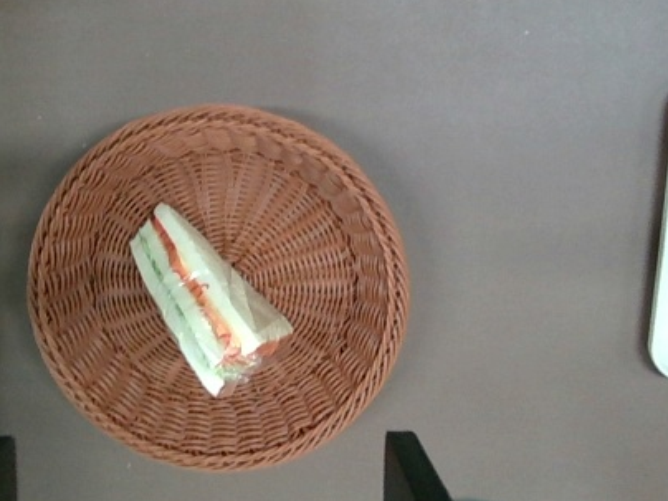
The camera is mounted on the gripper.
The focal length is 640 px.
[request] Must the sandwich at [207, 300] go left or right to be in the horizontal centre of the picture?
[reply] Right.
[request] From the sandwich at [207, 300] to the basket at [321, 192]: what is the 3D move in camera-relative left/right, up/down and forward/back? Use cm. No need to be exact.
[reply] 8 cm right / 7 cm up / 7 cm forward.
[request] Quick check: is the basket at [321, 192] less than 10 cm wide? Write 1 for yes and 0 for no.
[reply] 0
